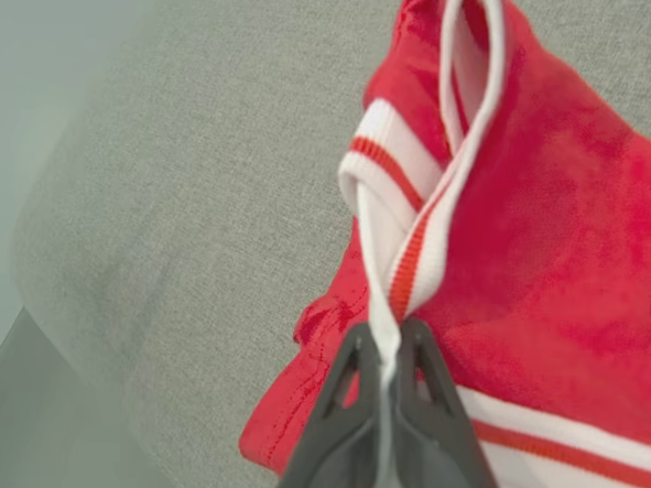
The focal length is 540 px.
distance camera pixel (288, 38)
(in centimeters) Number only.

37.7

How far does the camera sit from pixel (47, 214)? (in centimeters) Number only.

51.8

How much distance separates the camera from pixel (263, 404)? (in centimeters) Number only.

24.0

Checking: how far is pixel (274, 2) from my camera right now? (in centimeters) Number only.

40.9

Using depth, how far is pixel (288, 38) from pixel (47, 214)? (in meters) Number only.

0.290

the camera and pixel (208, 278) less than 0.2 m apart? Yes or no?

No.

